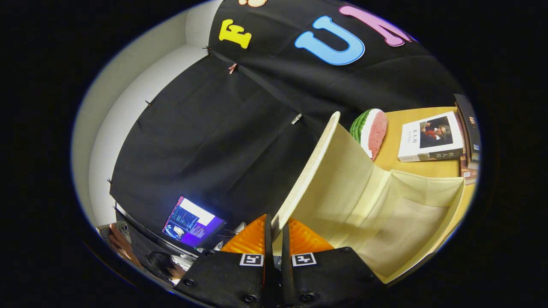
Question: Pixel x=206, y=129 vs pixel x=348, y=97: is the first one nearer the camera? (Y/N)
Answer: N.

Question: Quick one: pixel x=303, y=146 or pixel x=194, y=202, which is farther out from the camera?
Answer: pixel x=303, y=146

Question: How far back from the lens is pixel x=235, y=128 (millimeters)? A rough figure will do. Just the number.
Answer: 936

